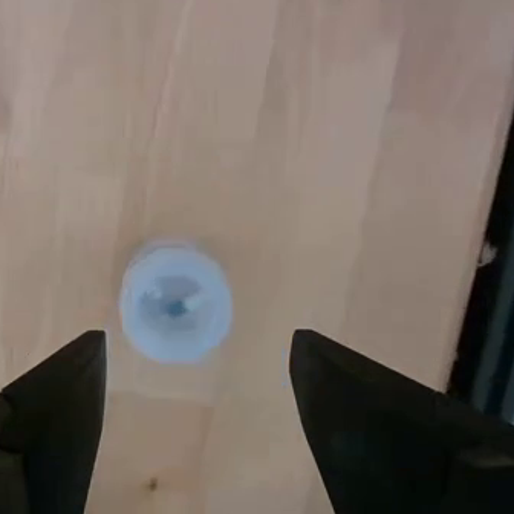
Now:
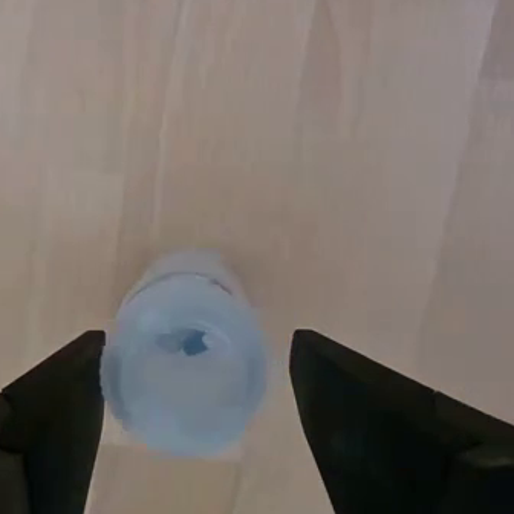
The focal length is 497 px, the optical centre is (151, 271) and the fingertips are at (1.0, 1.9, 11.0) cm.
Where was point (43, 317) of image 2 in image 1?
[57, 296]
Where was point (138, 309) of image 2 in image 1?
[133, 284]
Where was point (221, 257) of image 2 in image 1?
[197, 245]
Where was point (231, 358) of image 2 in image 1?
[204, 319]
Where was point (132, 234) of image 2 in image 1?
[128, 226]
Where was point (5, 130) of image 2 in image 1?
[31, 141]
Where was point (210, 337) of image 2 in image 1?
[188, 302]
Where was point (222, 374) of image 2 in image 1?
[196, 328]
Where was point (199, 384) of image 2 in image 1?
[180, 336]
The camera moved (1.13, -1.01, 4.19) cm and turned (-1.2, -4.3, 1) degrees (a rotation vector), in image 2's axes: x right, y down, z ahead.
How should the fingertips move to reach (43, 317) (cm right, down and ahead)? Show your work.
In image 1: (57, 296)
Lens distortion: small
Without the rotation = (57, 296) rotated by (1.2, 4.3, -1) degrees = (96, 287)
Parallax in x = 96 - 43 = 53 px
Pixels from centre = 96 - 151 = -55 px
Depth = (focal length · move right - pixels from centre · move ahead) / parallax = (497 · 1.13 - (-55) · 4.19) / 53 = (561.61 - (-230.45)) / 53 = 792.06 / 53 = 14.9 cm
Right of the camera = (x - centre x) · depth / focal length = (43 - 151) · 14.9 / 497 = -3.2 cm
Down from the camera = (y - centre y) · depth / focal length = (317 - 271) · 14.9 / 497 = 1.4 cm
Offset = (right, down, depth) - fingertips = (-3.2, 1.4, 14.9) - (1.0, 1.9, 11.0) = (-4.2, -0.5, 3.9) cm
Between the fingers? no
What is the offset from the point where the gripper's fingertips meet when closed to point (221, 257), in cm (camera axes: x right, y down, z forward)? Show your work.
In image 1: (197, 245)
Lens distortion: small
Without the rotation = (197, 245) rotated by (1.2, 4.3, -1) degrees = (234, 233)
Parallax in y = 233 - 257 = -24 px
Pixels from centre = 233 - 271 = -38 px
Depth = (focal length · move down - pixels from centre · move ahead) / parallax = (497 · (-1.01) - (-38) · 4.19) / (-24) = (-501.97 - (-159.22)) / (-24) = -342.75 / (-24) = 14.3 cm
Right of the camera = (x - centre x) · depth / focal length = (221 - 151) · 14.3 / 497 = 2.0 cm
Down from the camera = (y - centre y) · depth / focal length = (257 - 271) · 14.3 / 497 = -0.4 cm
Offset = (right, down, depth) - fingertips = (2.0, -0.4, 14.3) - (1.0, 1.9, 11.0) = (1.0, -2.3, 3.3) cm
Between the fingers? no
